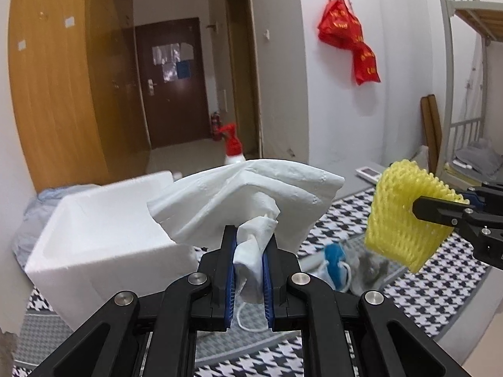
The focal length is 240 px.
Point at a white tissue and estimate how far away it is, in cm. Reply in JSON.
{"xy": [264, 197], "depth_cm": 11.3}
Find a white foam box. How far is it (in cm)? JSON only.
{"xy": [86, 258], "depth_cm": 16.3}
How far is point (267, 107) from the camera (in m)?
2.002
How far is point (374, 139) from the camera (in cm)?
171.5
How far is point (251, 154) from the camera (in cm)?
294.0
